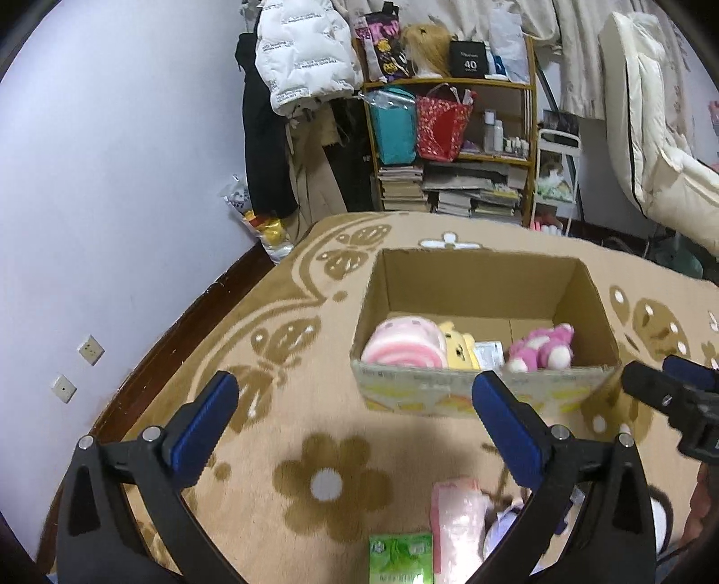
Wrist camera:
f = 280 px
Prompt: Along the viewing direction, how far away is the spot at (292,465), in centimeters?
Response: about 24.4 cm

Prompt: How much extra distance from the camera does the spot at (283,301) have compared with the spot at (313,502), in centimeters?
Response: about 24.7 cm

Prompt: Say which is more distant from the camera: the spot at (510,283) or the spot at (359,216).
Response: the spot at (359,216)

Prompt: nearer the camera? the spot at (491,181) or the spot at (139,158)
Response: the spot at (139,158)

